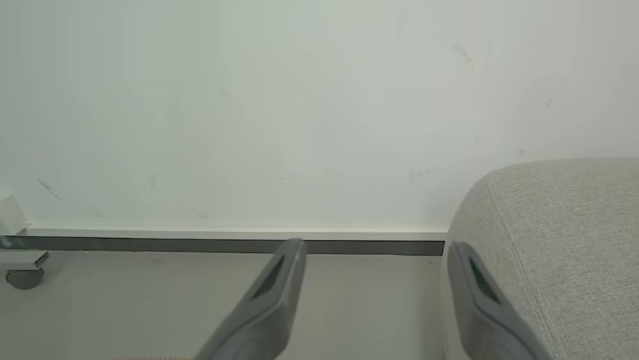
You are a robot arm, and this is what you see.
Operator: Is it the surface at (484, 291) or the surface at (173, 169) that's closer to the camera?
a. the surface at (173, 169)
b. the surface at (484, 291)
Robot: b. the surface at (484, 291)
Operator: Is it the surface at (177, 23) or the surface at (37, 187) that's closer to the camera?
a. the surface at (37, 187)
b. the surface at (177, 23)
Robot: b. the surface at (177, 23)
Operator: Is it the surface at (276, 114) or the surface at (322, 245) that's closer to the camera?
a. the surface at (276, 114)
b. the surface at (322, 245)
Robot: a. the surface at (276, 114)
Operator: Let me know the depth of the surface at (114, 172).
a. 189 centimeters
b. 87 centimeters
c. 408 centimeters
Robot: b. 87 centimeters
